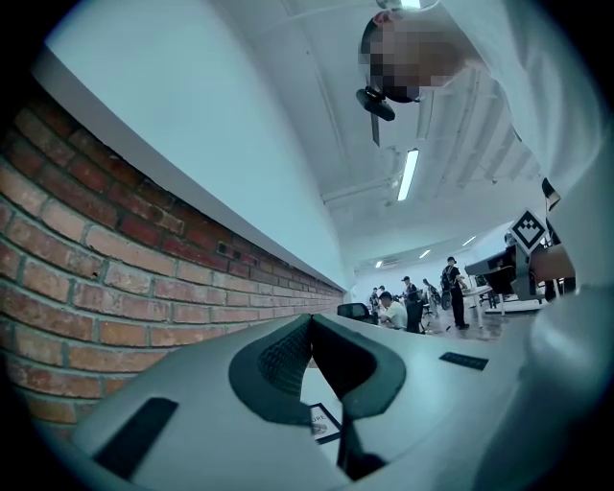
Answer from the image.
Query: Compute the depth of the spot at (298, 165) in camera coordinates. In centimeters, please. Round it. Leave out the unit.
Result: 125
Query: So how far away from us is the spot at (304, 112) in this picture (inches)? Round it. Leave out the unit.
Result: 52
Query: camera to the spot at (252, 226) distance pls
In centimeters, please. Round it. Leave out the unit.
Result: 47
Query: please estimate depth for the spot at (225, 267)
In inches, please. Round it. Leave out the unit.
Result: 19
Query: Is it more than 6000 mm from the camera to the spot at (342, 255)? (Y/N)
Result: N
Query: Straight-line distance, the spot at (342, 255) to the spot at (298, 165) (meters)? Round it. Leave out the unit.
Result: 2.57
